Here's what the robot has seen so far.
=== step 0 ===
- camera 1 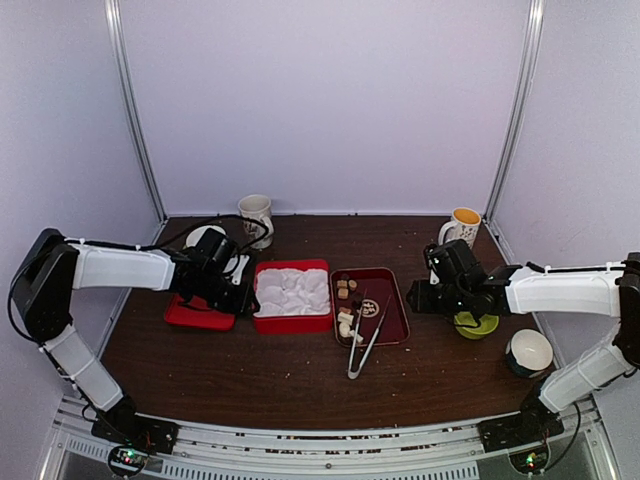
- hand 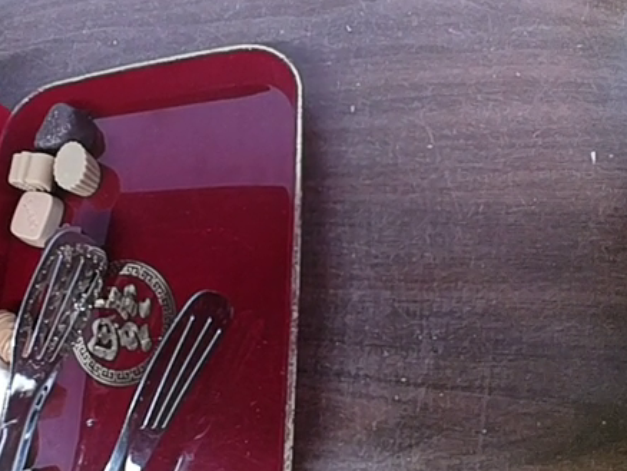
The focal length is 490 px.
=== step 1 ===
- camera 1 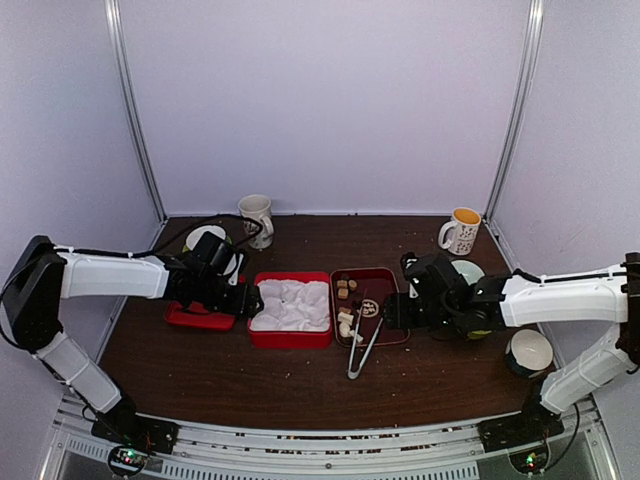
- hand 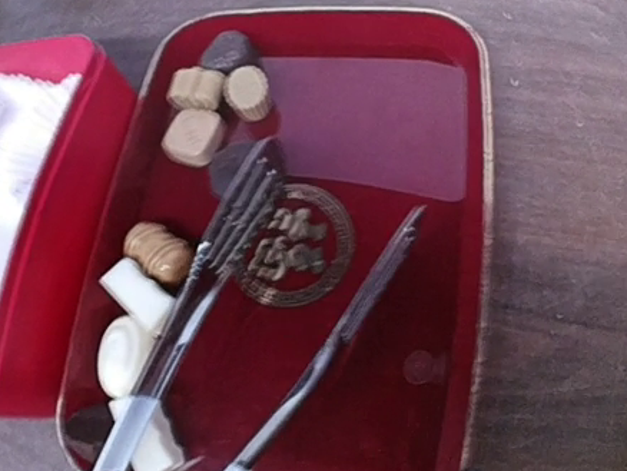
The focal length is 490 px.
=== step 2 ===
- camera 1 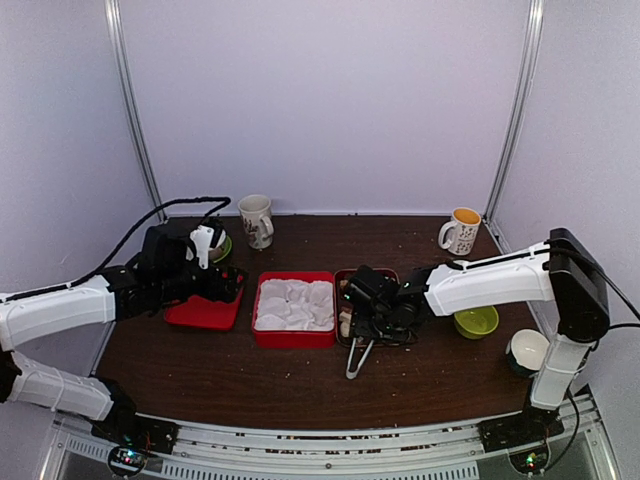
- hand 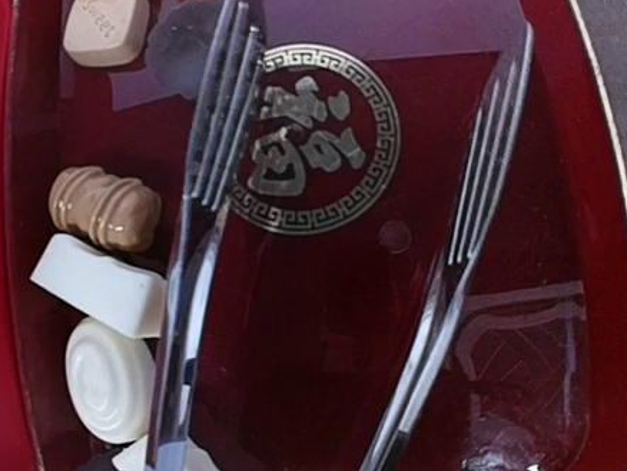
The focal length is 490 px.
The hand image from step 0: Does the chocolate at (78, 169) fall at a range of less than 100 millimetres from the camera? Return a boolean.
false
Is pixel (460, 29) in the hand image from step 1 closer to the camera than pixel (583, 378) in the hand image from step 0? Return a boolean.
false
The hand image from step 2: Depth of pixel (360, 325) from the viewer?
128 millimetres
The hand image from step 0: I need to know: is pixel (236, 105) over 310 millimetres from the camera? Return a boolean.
false
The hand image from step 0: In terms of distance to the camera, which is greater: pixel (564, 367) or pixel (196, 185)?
pixel (196, 185)
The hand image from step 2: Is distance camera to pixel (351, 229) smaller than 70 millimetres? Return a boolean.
false
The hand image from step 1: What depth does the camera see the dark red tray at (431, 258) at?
197 millimetres
